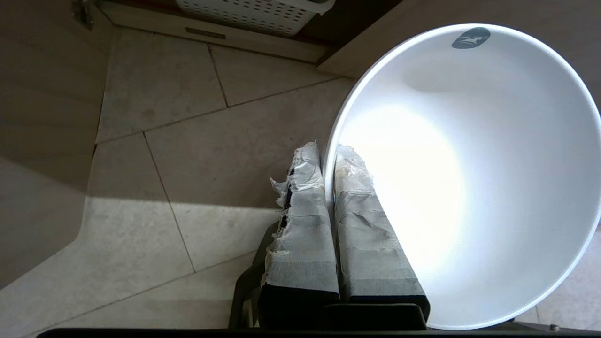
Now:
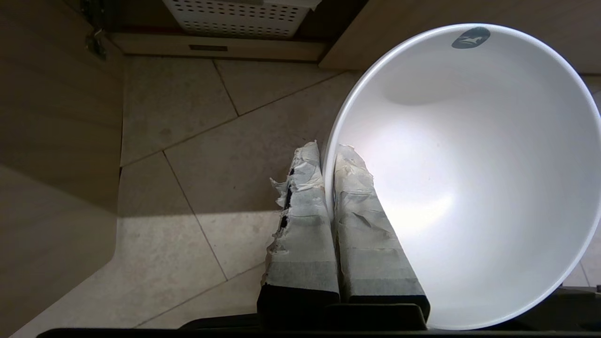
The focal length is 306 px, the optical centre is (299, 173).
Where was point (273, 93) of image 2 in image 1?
[266, 88]
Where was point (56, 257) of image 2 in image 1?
[13, 237]
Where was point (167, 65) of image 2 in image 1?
[158, 43]
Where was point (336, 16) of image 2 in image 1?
[342, 23]
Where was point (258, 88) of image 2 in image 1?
[251, 81]
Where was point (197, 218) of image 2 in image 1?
[171, 206]
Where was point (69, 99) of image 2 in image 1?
[46, 69]
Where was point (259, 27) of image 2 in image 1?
[262, 21]
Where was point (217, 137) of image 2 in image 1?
[203, 125]
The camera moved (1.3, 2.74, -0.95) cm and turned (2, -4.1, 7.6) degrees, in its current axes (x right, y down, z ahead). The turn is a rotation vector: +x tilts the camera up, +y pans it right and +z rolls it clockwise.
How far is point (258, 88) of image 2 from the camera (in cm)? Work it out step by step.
Same point in image 1: (251, 81)
Lens distortion: small
With the camera's turn undone = (251, 81) rotated by (-2, 4.1, -7.6) degrees = (263, 99)
Parallax in y = 99 - 88 = 11 px
Pixels from centre = 99 - 173 = -74 px
Depth = (focal length * move down - pixels from centre * move ahead) / parallax = (306 * 2.74 - (-74) * (-0.95)) / 11 = (838.44 - 70.3) / 11 = 768.14 / 11 = 69.8 cm
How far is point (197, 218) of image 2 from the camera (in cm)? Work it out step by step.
Same point in image 1: (171, 206)
Lens distortion: small
With the camera's turn undone = (171, 206) rotated by (-2, 4.1, -7.6) degrees = (201, 231)
Parallax in y = 231 - 218 = 13 px
Pixels from centre = 231 - 173 = 58 px
Depth = (focal length * move down - pixels from centre * move ahead) / parallax = (306 * 2.74 - 58 * (-0.95)) / 13 = (838.44 - (-55.1)) / 13 = 893.54 / 13 = 68.7 cm
